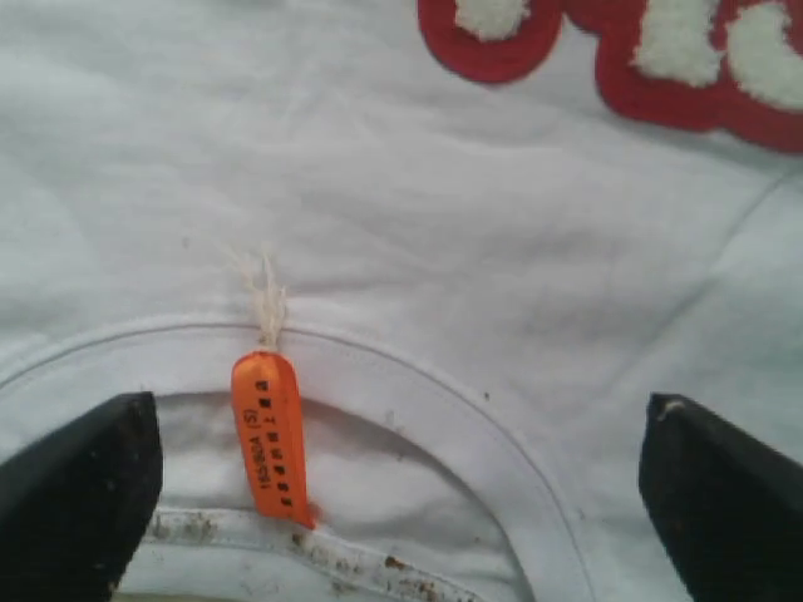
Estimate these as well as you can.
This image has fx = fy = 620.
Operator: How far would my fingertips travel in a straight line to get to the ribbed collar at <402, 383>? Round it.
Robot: about 0.05 meters
